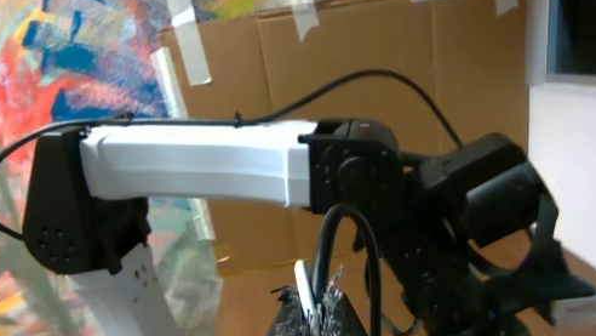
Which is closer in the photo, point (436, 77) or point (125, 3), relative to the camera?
point (125, 3)

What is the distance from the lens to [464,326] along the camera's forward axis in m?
0.284

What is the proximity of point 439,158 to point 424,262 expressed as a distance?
3.16 inches

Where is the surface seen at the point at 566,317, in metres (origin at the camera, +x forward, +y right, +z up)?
(0.276, 0.196, -0.109)

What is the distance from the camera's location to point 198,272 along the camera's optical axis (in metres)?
1.021

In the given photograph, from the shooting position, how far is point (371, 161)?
0.265 metres

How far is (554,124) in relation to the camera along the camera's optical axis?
86.5 centimetres

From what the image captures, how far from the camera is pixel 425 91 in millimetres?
915

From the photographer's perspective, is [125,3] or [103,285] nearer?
[103,285]

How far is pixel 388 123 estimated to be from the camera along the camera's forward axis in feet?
3.059

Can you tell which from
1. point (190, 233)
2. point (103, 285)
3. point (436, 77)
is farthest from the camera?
point (190, 233)

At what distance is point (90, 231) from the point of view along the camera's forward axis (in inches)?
12.02

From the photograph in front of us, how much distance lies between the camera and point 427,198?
0.274m

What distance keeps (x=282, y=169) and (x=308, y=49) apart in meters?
0.659

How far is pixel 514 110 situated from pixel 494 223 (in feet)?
2.625

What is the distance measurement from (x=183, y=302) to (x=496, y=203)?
3.129 ft

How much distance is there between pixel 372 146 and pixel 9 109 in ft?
3.050

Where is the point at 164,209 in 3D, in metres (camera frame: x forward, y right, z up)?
(0.975, -0.330, -0.102)

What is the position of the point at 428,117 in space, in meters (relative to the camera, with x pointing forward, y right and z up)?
(0.933, 0.310, 0.121)

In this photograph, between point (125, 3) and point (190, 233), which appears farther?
point (190, 233)

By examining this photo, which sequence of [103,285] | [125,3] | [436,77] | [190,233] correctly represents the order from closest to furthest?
[103,285]
[125,3]
[436,77]
[190,233]

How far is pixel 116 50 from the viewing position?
867mm

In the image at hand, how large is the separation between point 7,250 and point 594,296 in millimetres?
1175
